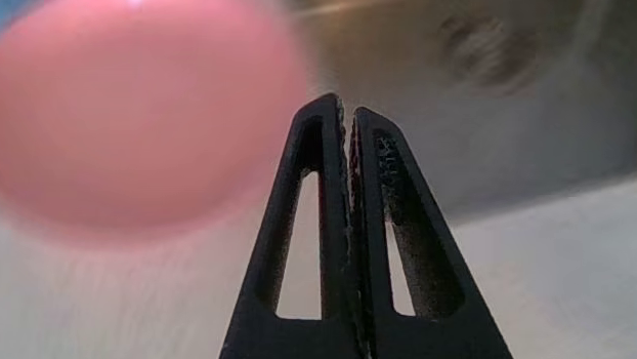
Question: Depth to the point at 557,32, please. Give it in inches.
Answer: 29.1in from the camera.

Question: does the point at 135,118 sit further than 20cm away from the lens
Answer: Yes.

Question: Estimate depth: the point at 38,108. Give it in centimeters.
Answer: Its depth is about 40.5cm.

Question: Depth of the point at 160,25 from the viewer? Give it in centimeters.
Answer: I'd say 44.9cm.

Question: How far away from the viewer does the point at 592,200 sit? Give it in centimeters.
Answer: About 38.2cm from the camera.

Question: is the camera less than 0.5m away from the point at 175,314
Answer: Yes.

